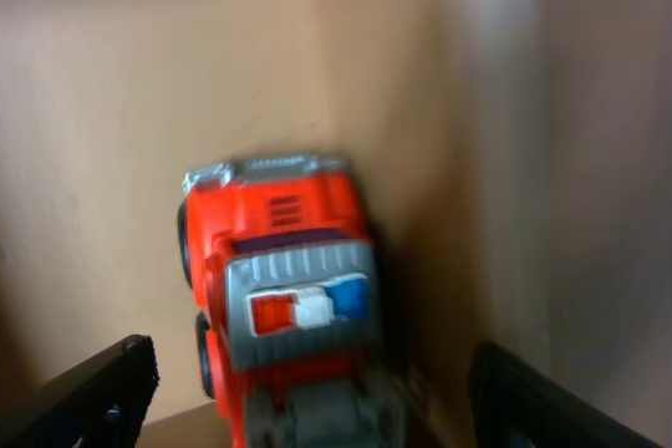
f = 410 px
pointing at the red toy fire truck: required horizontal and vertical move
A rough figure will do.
1 cm left / 2 cm up
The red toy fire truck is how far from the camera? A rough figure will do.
11 cm
